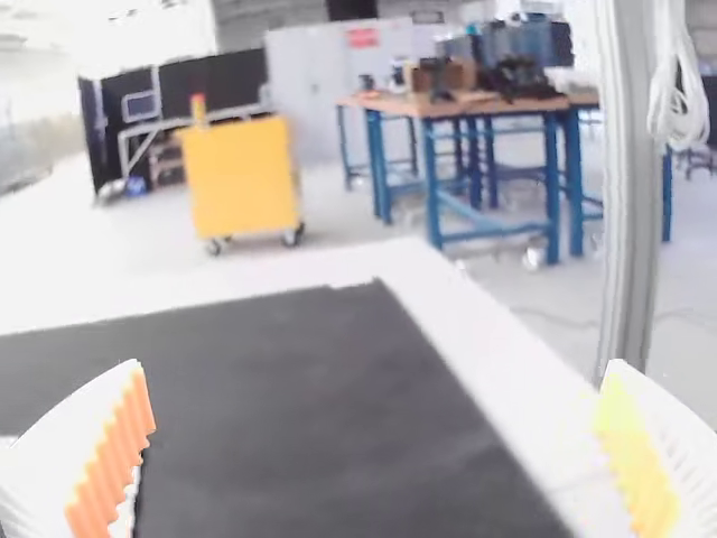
**Question:** What is the distance between the camera and the floor seen at x=66, y=262? Roughly is fine.
**Answer:** Approx. 13 feet.

**Question:** Tell me the distance between the camera and the spot at x=540, y=89. Roughly is fine.
**Answer:** Approx. 10 feet.

**Question:** depth of the spot at x=528, y=363
Roughly is fine.
**Answer:** Approx. 2 feet.

